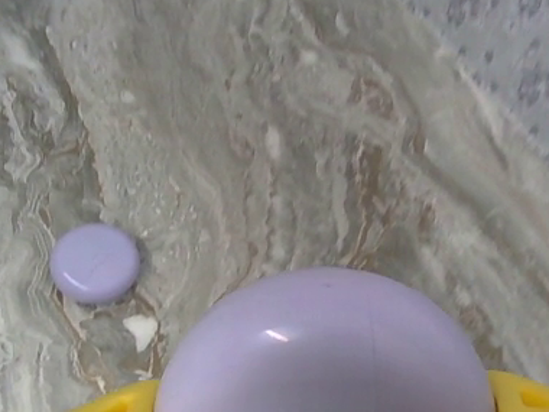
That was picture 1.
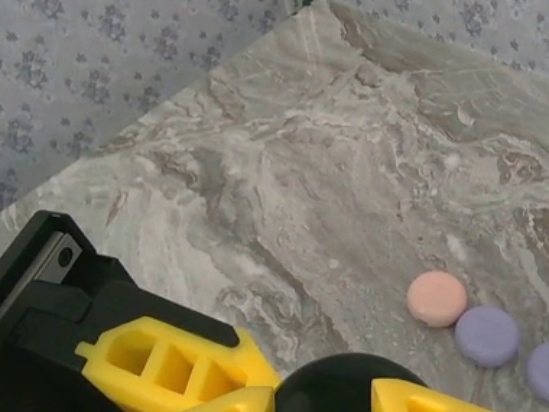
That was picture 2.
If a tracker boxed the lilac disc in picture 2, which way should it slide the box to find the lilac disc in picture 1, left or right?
left
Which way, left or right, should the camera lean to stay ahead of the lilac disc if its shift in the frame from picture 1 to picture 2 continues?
right
